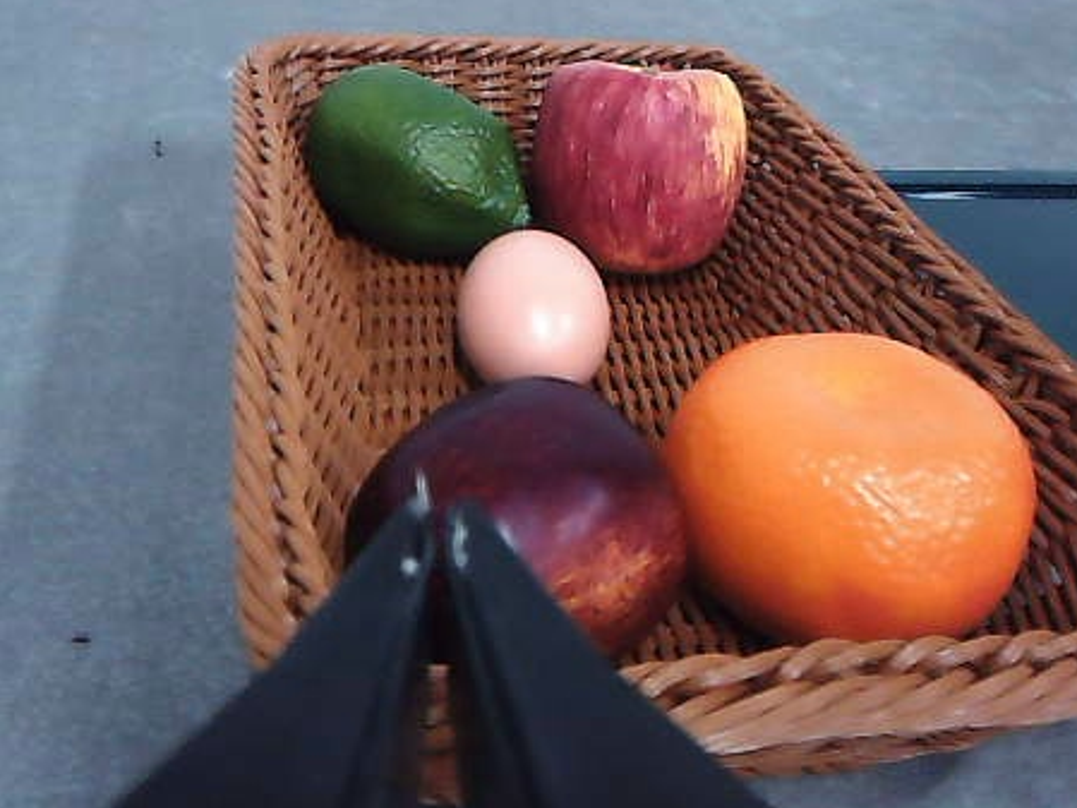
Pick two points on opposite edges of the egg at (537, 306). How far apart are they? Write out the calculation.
True size ≈ 4.1 cm
Opposite edges: (459, 304), (607, 308)
Size in pixels = √((607 - 459)² + (308 - 304)²) = 148 px
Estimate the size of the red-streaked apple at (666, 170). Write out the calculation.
True size ≈ 6.8 cm
Opposite edges: (532, 160), (743, 177)
Size in pixels = √((743 - 532)² + (177 - 160)²) = 212 px
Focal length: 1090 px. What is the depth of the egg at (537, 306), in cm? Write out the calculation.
Distance from the camera = focal length × true size / size in pixels = 1090 × 4.1 / 148 = 30.2 cm
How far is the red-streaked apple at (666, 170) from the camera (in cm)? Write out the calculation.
Distance from the camera = focal length × true size / size in pixels = 1090 × 6.8 / 212 = 35.0 cm
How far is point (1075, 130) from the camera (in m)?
0.556
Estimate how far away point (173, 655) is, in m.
0.246
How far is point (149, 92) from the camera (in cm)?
49.8
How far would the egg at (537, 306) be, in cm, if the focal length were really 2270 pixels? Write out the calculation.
Distance from the camera = focal length × true size / size in pixels = 2270 × 4.1 / 148 = 62.9 cm
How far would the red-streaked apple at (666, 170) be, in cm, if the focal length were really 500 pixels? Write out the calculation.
Distance from the camera = focal length × true size / size in pixels = 500 × 6.8 / 212 = 16.0 cm
